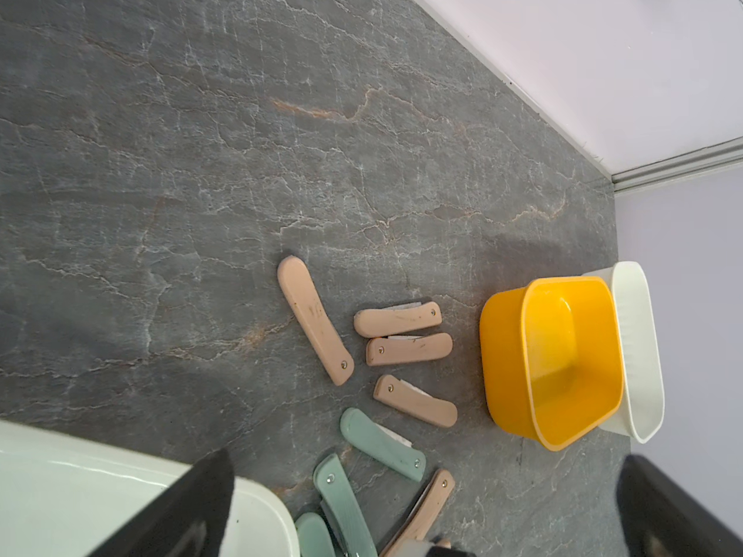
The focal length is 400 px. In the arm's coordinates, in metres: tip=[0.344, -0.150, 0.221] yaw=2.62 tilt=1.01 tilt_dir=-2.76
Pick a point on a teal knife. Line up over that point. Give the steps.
Teal knife: at (390, 448)
Going straight down, the gripper lands at: (172, 414)
Error right in the picture ≈ 0.162 m
Error up in the picture ≈ -0.035 m
Picture right, in the arm's axes = (cos(yaw), sin(yaw)) = (cos(2.62), sin(2.62)) = (-0.867, 0.498)
Picture up, in the arm's axes = (-sin(yaw), cos(yaw)) = (-0.498, -0.867)
Move = error right × picture right + error up × picture up = 0.162 × (-0.867, 0.498) + (-0.035) × (-0.498, -0.867) = (-0.123, 0.111) m
New position = tip + move = (0.344, -0.150) + (-0.123, 0.111) = (0.221, -0.039) m
Length of the move = √((-0.123)² + 0.111²) = 0.166 m
Lined up to begin with (within 0.02 m)? 0.166 ≥ 0.02, so no
